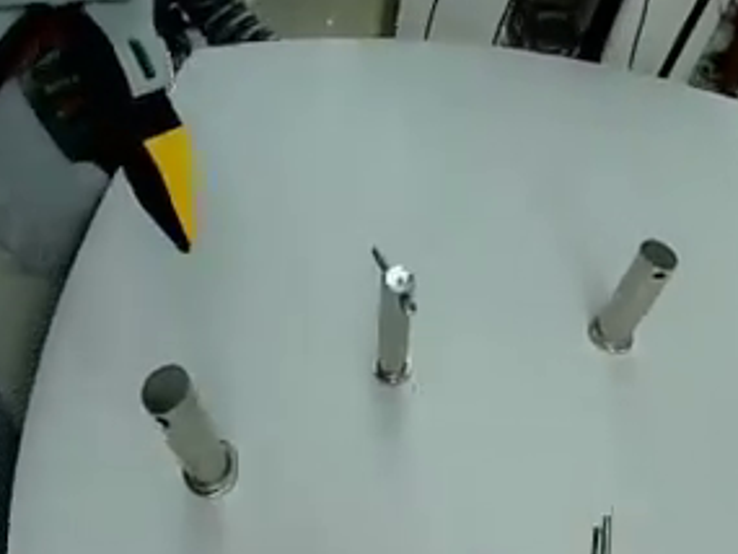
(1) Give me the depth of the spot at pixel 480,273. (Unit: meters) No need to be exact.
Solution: The distance between the lens and the spot at pixel 480,273 is 0.30 m.
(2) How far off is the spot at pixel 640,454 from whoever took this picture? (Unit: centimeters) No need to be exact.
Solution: The spot at pixel 640,454 has a depth from the camera of 22 cm.
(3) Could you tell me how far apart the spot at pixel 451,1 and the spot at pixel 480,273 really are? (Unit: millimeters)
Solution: The spot at pixel 451,1 and the spot at pixel 480,273 sit about 1853 mm from each other.
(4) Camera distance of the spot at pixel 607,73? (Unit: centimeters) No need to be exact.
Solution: Along the camera's viewing axis, the spot at pixel 607,73 is 51 cm out.
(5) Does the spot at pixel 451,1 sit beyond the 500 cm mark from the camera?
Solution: no
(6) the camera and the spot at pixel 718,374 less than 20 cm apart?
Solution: no
